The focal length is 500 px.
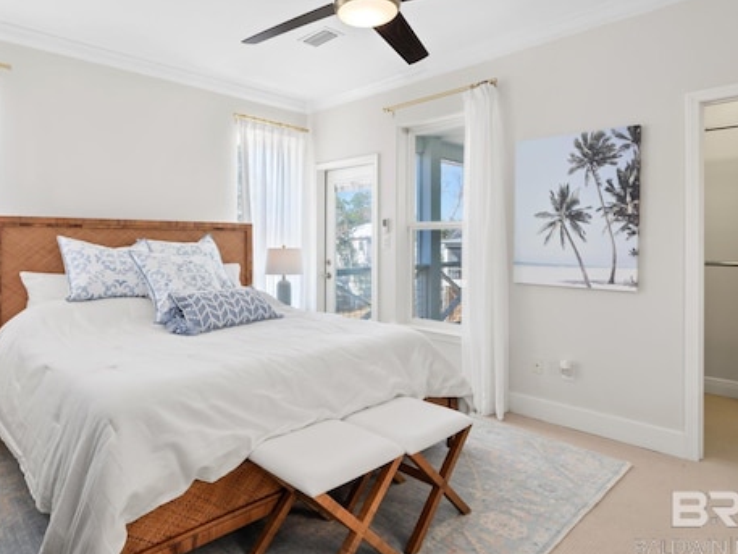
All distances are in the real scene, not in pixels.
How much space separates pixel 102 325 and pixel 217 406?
1354mm

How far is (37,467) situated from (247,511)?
2.68ft

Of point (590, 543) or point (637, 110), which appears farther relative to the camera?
point (637, 110)

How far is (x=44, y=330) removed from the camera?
249 cm

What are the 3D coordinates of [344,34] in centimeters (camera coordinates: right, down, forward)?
(-18, -170, 341)

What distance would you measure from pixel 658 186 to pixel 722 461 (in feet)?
5.21

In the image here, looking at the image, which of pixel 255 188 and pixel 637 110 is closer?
pixel 637 110

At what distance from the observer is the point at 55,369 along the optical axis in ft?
6.31

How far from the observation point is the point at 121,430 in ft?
5.09

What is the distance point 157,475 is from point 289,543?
72cm

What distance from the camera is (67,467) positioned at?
63.6 inches

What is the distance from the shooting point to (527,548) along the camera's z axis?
2116 mm

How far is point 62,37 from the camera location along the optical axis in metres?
3.23

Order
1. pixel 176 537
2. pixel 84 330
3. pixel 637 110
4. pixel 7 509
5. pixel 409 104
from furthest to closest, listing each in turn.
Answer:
pixel 409 104
pixel 637 110
pixel 84 330
pixel 7 509
pixel 176 537

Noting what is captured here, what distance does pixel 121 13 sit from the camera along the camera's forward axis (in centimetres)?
297

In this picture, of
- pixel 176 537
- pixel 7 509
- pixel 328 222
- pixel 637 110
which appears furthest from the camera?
pixel 328 222

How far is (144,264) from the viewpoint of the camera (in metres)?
3.04

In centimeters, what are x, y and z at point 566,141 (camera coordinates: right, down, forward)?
(128, -90, 340)

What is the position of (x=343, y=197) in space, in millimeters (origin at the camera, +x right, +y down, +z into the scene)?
(-277, -806, 4981)

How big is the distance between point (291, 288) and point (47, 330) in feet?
8.13

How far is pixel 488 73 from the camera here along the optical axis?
3741 mm

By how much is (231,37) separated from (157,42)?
1.86 ft

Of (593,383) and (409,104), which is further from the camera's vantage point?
(409,104)
